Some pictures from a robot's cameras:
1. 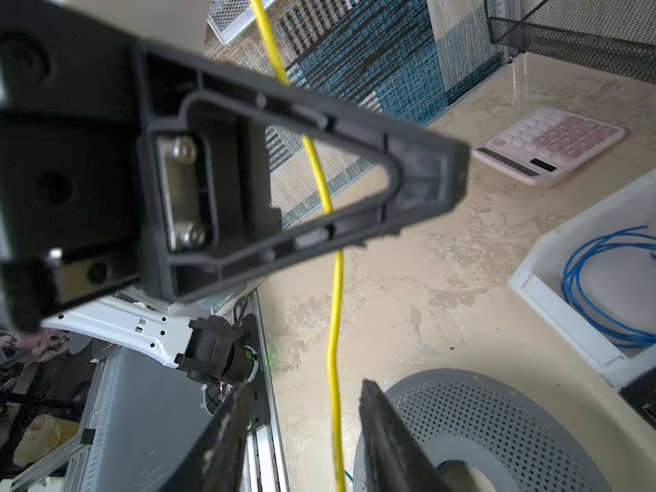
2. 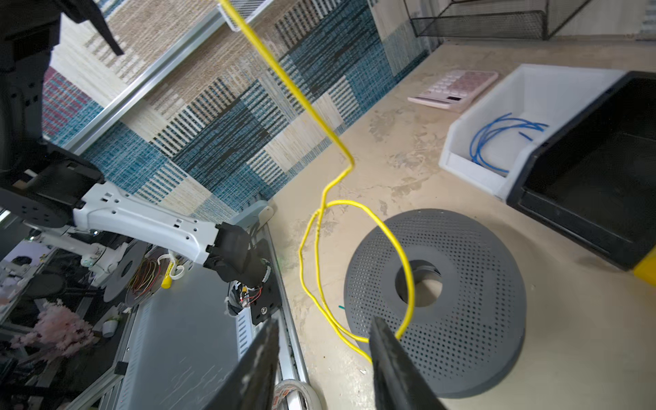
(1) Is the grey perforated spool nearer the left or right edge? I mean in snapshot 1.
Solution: Right.
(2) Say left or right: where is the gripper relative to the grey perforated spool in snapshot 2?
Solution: Left.
